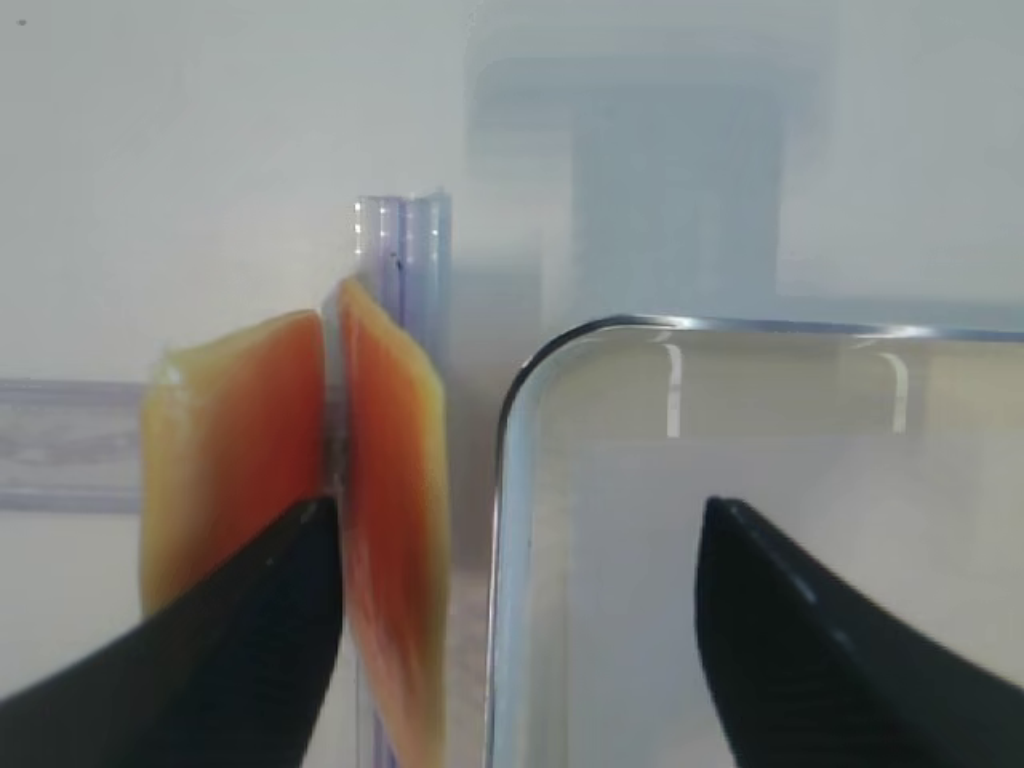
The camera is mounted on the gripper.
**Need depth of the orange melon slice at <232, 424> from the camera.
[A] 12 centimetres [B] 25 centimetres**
[A] 12 centimetres

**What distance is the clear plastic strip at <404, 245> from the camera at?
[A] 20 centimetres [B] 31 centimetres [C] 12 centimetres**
[A] 20 centimetres

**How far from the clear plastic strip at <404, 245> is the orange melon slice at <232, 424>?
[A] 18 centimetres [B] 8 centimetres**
[B] 8 centimetres

